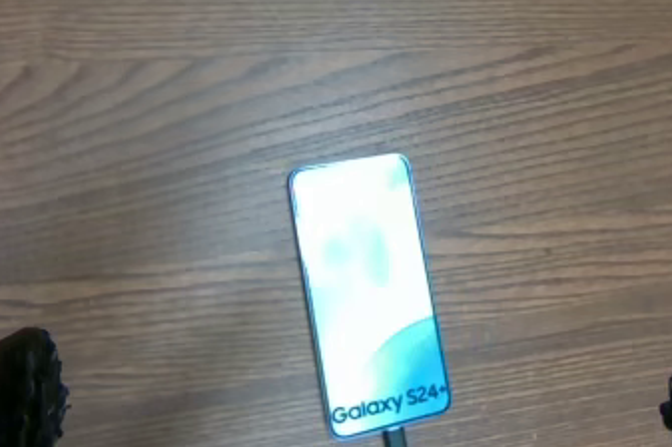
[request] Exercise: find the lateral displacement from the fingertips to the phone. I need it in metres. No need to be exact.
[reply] Left 0.01 m
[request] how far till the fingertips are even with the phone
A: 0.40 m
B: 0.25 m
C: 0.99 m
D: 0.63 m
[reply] B
